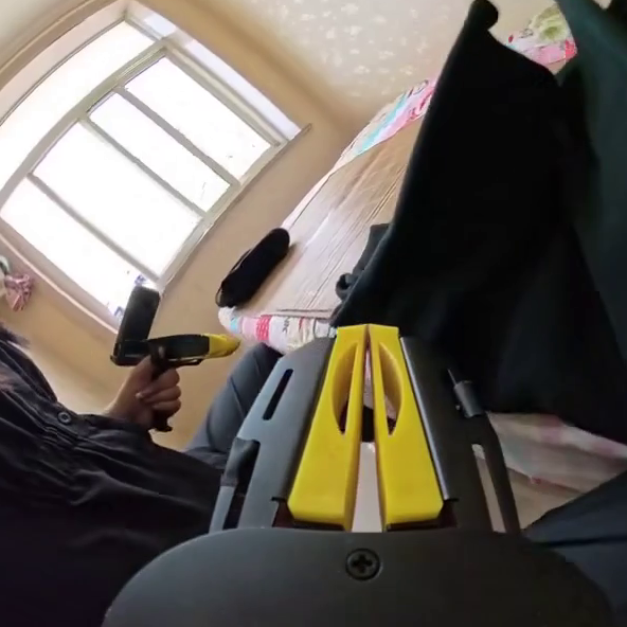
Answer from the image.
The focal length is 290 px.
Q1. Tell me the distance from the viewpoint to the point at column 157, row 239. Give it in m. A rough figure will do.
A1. 1.71 m.

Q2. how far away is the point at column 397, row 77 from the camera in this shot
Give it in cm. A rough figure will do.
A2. 141 cm.

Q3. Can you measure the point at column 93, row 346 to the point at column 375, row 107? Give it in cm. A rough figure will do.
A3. 226 cm.

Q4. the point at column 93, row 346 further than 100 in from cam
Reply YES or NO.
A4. NO.

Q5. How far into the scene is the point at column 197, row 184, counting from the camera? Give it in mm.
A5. 1818 mm.

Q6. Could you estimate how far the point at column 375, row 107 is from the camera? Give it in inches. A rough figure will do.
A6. 66 in.

